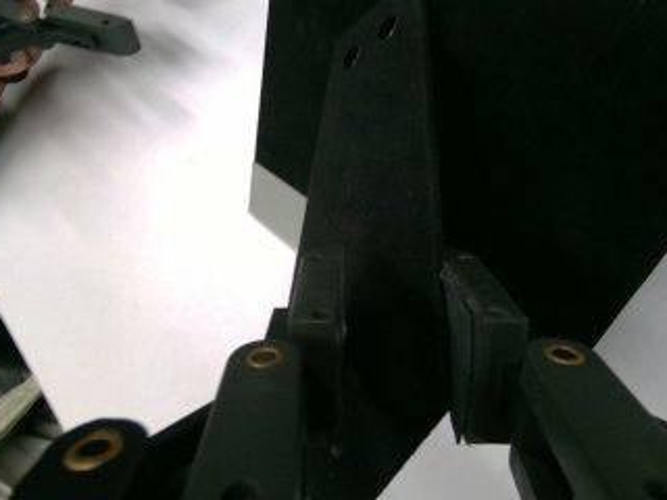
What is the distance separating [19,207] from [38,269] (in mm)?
55

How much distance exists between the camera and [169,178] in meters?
0.26

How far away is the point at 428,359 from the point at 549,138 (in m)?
0.05

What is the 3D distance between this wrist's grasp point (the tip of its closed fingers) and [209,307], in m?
0.14

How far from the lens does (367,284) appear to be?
4.13 inches

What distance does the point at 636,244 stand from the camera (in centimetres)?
8.8

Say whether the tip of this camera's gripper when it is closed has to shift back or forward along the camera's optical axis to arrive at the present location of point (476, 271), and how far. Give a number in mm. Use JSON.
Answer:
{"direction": "back", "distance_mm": 27}

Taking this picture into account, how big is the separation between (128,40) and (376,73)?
183 millimetres

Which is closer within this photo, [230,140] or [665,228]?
[665,228]

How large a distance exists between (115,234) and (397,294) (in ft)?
0.75

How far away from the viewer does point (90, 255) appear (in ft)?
0.91

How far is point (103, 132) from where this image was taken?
0.30 m

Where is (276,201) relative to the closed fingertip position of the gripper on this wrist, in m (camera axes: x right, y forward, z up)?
(-0.041, 0.112, 0.030)

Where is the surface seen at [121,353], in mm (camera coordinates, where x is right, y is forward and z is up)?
(-116, 252, -57)

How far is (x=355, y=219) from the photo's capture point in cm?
11.7

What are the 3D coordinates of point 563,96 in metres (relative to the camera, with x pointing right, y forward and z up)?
(0.046, 0.088, 0.030)

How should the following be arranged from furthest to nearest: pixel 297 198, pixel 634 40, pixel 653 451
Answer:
pixel 297 198 > pixel 634 40 > pixel 653 451

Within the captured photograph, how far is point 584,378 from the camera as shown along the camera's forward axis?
0.203ft

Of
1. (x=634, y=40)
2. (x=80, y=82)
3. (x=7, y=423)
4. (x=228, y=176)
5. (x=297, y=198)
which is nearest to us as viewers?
(x=634, y=40)

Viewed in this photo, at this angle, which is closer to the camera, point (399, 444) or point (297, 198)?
point (399, 444)

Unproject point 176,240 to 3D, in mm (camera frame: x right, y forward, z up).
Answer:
(-86, 250, 5)

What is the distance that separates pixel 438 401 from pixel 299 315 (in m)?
0.03

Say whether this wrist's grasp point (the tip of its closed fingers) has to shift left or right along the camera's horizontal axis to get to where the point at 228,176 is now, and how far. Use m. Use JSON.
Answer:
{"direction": "left", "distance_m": 0.069}

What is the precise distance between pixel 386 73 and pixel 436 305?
62 mm

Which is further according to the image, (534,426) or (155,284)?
(155,284)

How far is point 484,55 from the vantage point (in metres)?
0.10

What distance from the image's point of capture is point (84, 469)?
52 mm
